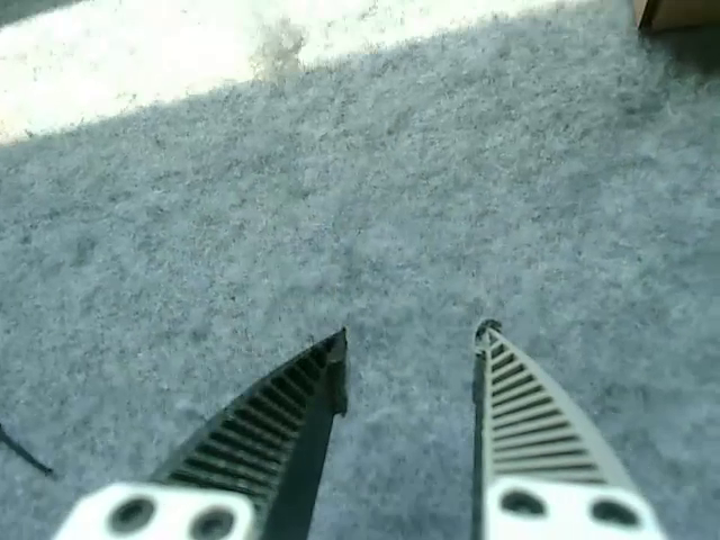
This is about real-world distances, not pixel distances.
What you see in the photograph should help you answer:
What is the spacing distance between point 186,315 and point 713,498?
0.544 feet

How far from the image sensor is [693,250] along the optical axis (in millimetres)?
147

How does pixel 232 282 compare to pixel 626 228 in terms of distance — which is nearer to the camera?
pixel 626 228

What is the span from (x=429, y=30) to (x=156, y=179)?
123 mm

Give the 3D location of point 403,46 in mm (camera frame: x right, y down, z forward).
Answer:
(17, -87, 199)

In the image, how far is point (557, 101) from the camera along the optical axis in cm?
17.4

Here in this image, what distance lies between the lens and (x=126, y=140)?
0.717ft

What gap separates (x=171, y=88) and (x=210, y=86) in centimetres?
2.0

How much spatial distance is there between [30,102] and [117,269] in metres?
0.113

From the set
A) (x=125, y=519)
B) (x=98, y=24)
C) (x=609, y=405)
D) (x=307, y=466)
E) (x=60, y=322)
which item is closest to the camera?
(x=125, y=519)

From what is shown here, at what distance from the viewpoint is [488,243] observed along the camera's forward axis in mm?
163

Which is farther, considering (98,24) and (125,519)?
(98,24)

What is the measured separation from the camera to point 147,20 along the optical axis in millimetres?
243

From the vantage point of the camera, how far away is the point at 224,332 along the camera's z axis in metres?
0.175

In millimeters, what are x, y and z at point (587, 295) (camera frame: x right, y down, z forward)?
(67, 7, 150)

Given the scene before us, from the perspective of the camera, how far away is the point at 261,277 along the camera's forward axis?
0.179 m

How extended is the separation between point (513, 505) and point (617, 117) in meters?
0.138

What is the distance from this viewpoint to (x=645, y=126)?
0.163 meters

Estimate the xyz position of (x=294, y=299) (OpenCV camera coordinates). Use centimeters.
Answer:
(-2.2, 1.0, 17.3)

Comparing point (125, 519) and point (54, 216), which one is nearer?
point (125, 519)

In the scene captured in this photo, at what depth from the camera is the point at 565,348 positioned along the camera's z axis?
0.147 m

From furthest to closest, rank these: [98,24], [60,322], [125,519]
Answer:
[98,24]
[60,322]
[125,519]
